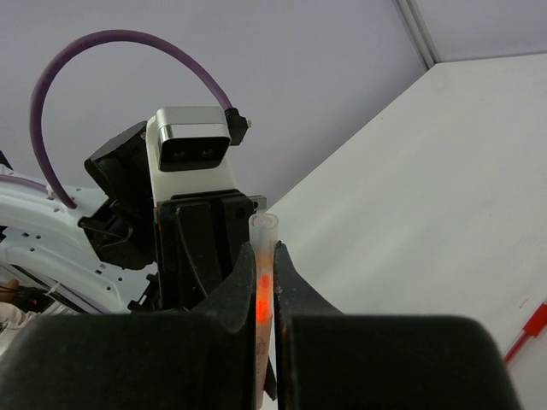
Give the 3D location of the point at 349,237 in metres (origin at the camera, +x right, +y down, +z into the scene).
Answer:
(0.121, 0.050, 0.521)

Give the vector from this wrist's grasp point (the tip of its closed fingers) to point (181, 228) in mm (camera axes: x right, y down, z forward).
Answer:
(-53, -7, 54)

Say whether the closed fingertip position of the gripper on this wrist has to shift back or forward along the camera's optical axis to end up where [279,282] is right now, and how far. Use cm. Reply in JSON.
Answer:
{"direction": "back", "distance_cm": 5.0}

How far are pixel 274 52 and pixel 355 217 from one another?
411 mm

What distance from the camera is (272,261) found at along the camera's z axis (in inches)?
4.88

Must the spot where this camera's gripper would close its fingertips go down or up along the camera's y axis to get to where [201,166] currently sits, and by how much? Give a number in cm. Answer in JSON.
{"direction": "up", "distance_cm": 4.7}

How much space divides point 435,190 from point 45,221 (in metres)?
0.494

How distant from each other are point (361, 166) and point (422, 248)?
0.879 ft

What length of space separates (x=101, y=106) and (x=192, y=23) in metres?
0.246

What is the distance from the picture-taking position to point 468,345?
33 millimetres

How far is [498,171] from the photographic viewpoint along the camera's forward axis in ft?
1.420

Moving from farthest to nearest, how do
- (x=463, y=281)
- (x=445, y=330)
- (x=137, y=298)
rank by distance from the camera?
(x=137, y=298) > (x=463, y=281) > (x=445, y=330)

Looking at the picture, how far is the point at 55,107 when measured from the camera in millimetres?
641

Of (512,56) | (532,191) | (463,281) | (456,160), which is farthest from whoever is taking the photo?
(512,56)

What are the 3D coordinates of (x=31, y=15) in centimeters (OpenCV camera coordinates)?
(-42.6, -33.6, 58.6)

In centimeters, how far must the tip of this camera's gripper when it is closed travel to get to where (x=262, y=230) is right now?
2.2

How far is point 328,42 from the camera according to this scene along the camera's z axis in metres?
0.745

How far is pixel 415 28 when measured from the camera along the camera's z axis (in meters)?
0.768

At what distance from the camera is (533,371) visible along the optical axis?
0.265m

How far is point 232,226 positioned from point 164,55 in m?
0.577

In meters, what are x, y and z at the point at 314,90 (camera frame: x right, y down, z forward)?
(0.097, -0.266, 0.773)

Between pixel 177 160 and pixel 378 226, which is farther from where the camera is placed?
pixel 378 226

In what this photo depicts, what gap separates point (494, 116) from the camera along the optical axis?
51.5cm

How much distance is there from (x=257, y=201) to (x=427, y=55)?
30.08 inches

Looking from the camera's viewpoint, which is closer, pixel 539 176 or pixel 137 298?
pixel 539 176

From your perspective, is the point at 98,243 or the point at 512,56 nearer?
the point at 98,243

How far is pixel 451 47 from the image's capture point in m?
0.745
